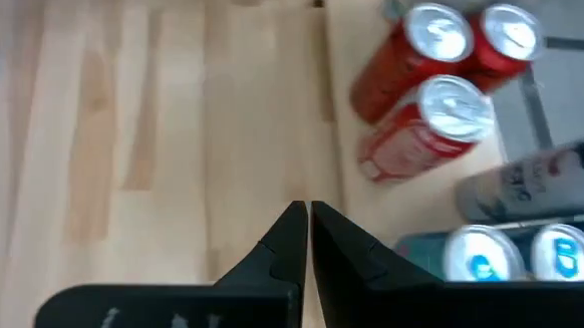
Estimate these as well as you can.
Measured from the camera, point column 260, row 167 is 15 inches away.
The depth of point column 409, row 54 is 10 inches.
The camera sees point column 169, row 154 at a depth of 14 inches.
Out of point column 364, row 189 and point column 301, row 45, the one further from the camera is point column 301, row 45.
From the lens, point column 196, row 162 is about 14 inches away.
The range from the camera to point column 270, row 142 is 15 inches.
